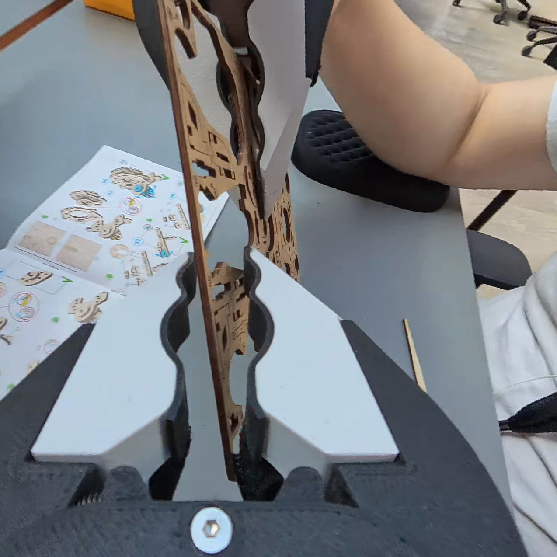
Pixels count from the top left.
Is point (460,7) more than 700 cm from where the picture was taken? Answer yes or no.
No.
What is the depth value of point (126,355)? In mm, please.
Looks like 79 mm.
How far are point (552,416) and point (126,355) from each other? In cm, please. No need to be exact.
Close to 34 cm.
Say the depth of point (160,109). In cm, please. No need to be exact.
Close to 40 cm.
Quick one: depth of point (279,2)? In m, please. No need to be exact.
Maybe 0.15 m.
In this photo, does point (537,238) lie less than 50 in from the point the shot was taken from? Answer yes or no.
No.
